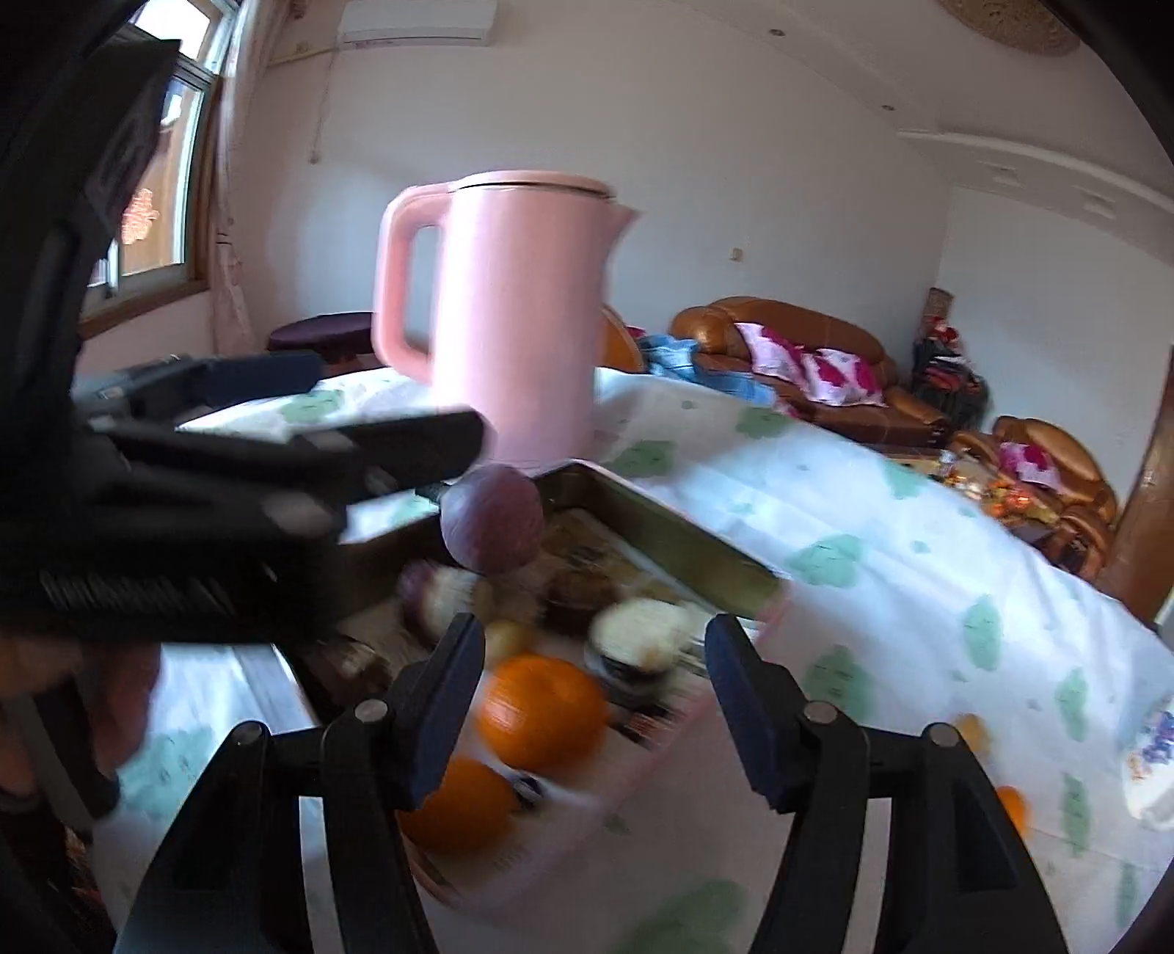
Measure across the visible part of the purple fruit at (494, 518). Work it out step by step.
Physical size ~ 4.5 cm
Edges: (442, 529), (542, 509)
Size in the image = sqrt((542 - 442)**2 + (529 - 509)**2) = 102 px
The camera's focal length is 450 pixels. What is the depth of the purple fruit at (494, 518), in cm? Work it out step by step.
Distance = focal length * physical size / size in the image = 450 * 4.5 / 102 = 19.9 cm
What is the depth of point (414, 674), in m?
0.081
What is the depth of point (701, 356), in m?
2.230
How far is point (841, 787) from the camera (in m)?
0.052
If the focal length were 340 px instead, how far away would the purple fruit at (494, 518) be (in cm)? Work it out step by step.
Distance = focal length * physical size / size in the image = 340 * 4.5 / 102 = 15.0 cm
